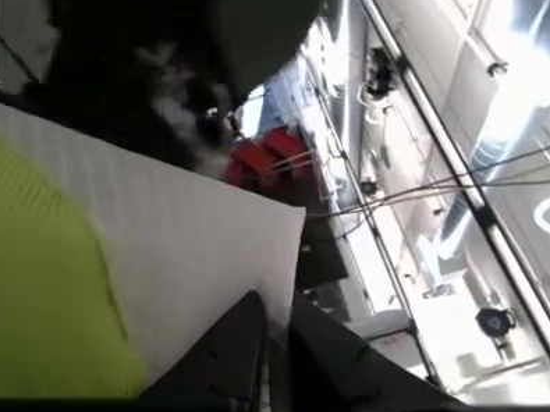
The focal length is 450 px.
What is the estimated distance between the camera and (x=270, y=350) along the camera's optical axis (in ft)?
0.293

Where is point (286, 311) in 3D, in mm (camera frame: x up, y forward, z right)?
(-21, 89, 2)

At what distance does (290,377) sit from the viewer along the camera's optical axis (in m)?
0.083

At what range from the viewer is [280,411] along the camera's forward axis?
0.088 meters

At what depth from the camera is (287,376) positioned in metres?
0.084

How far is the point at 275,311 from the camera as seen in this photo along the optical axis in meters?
0.090

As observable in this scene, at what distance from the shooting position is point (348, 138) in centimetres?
434.1

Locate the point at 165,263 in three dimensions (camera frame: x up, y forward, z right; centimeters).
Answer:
(-1.3, 10.0, -2.5)

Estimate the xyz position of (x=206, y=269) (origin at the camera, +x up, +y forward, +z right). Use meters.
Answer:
(-0.014, 0.101, -0.016)

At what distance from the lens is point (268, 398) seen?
90mm

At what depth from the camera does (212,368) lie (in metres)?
0.063

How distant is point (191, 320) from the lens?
9.7cm
